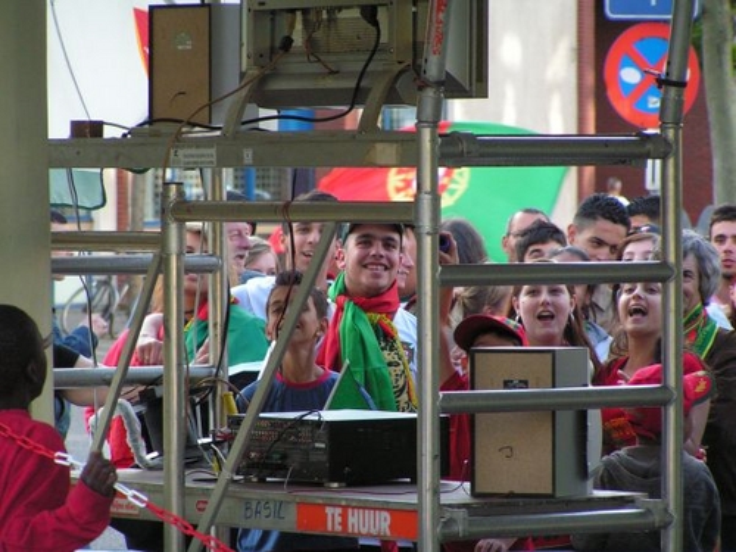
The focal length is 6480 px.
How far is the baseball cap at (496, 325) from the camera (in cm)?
1580.0
